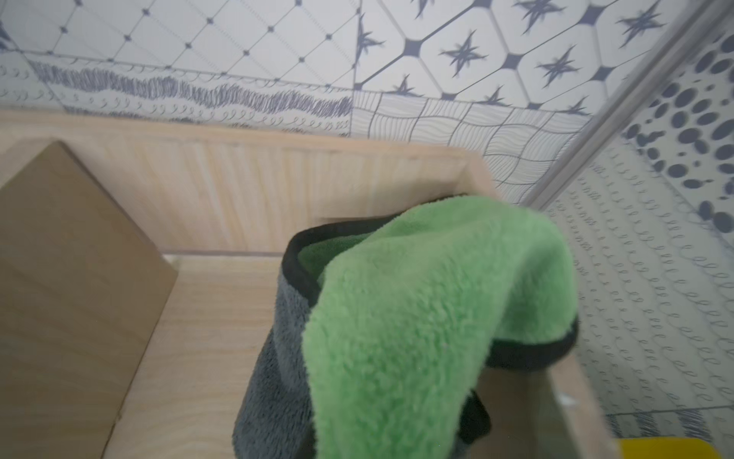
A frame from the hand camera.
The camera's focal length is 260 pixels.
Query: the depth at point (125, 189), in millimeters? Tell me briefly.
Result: Point (125, 189) sits 150mm from the camera.
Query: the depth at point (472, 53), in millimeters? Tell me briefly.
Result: Point (472, 53) sits 339mm from the camera.
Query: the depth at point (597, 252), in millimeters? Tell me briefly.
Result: Point (597, 252) sits 426mm from the camera.
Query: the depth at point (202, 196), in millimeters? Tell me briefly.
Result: Point (202, 196) sits 158mm from the camera.
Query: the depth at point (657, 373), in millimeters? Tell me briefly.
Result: Point (657, 373) sits 340mm from the camera.
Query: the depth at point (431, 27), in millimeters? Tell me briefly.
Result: Point (431, 27) sits 316mm from the camera.
